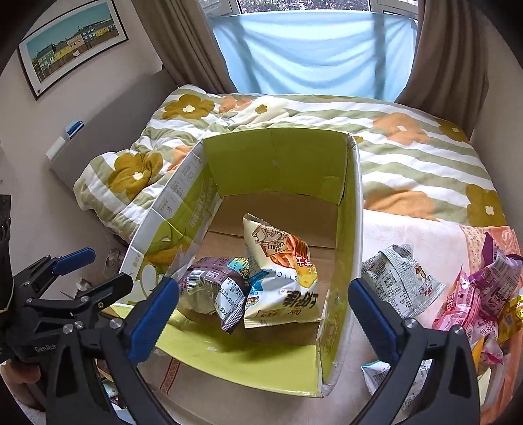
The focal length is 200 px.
Operator: Is a small leftward camera yaw a good way to centre the newsprint-patterned bag @ (398, 278)?
1) yes
2) no
Robot: 2
Operator: If I add a logo on one half, which half makes it overlap the part of the newsprint-patterned bag @ (398, 278), right or left?
1) left
2) right
Robot: 2
